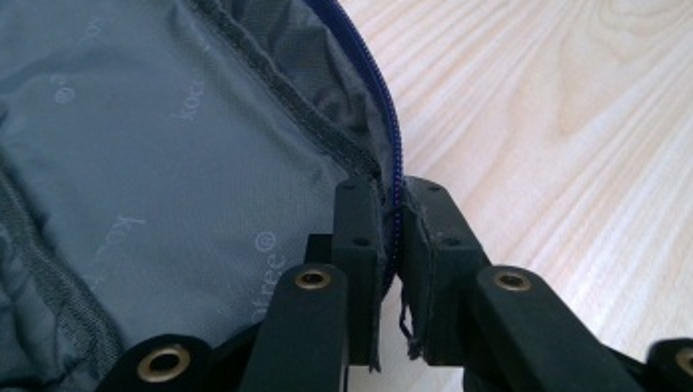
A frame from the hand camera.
Input: Work out whether the spot at [658, 177] or the spot at [148, 361] is the more distant one.
Output: spot at [658, 177]
Input: Identify whichever of the spot at [240, 59] and the case near [146, 153] lies farther from the camera.
Output: spot at [240, 59]
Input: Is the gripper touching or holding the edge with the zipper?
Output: Yes, the zippered edge is between the gripper's two fingers.
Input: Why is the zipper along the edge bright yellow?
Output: It isn't yellow; it's blue.
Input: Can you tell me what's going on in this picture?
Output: A black two-fingered gripper is at the zippered edge of an open fabric bag or case. The inside has a grey lining with faint printed lettering and dark seams. It all sits on a pale surface with a wood grain pattern.
